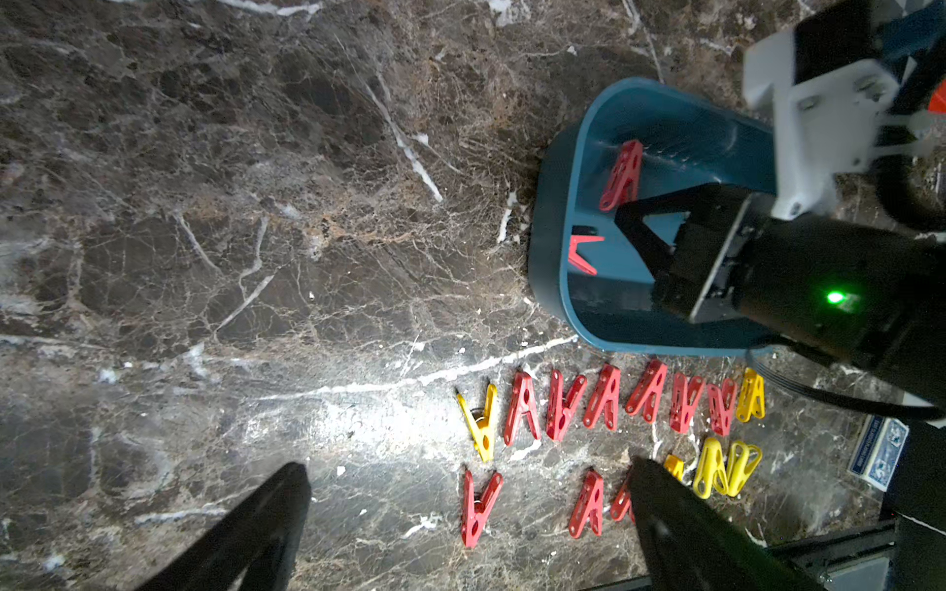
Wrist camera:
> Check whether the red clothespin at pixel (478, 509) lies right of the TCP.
Yes.
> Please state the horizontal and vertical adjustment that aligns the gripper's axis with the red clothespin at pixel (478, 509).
Right 1.1 centimeters, down 18.2 centimeters.
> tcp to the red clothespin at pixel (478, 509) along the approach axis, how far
10.0 centimeters.
